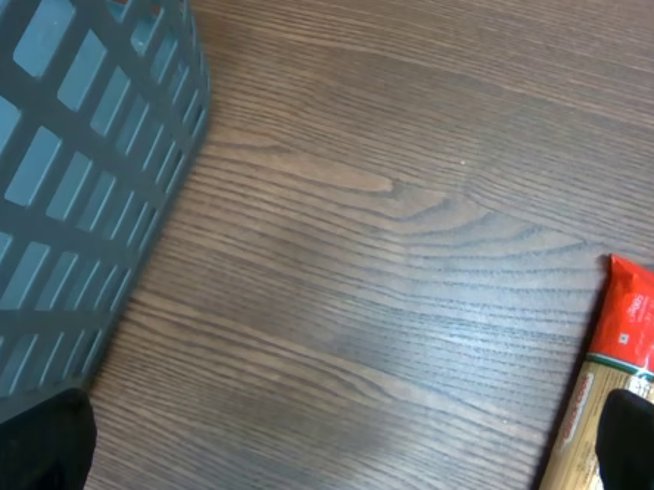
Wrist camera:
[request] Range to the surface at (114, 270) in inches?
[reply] Approximately 9.9 inches.
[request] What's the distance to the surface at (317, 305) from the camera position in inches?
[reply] I'd estimate 12.1 inches.
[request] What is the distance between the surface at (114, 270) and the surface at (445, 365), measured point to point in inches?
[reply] roughly 7.9 inches
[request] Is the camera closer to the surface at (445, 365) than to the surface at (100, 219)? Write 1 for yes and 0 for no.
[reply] 0
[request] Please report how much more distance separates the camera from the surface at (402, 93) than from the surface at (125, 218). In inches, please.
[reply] Around 3.6 inches, I think.
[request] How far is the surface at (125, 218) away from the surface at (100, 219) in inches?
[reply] Best guess: 1.0 inches.
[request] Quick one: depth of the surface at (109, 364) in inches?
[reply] Depth: 12.1 inches.
